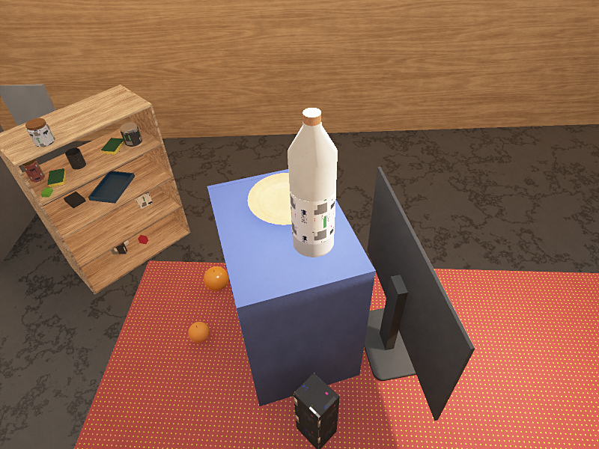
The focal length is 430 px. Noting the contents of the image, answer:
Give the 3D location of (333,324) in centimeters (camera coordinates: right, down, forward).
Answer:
(7.6, 22.2, 95.4)

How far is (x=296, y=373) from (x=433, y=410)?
1.081 feet

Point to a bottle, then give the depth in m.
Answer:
(312, 187), 0.755 m

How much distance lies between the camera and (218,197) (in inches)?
40.58

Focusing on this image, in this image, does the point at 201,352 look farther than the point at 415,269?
Yes

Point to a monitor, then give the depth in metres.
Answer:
(411, 308), 1.031 metres

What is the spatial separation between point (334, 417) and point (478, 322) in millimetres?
565

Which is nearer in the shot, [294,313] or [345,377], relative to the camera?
[294,313]

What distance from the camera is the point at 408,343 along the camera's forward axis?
1.092 metres

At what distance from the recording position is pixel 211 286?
1.353 meters

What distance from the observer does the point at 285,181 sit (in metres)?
1.049

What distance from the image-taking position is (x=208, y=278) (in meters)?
1.352

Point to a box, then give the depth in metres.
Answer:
(316, 411), 0.910 metres

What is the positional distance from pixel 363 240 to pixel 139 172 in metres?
1.377

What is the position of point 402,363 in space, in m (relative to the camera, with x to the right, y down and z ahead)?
(0.286, 0.385, 1.193)

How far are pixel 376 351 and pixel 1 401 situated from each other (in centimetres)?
184.0

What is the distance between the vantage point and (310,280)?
0.848 metres

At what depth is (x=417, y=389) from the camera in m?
1.150

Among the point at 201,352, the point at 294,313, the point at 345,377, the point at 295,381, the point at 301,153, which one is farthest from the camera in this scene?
the point at 201,352

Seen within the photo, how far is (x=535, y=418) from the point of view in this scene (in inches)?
42.84
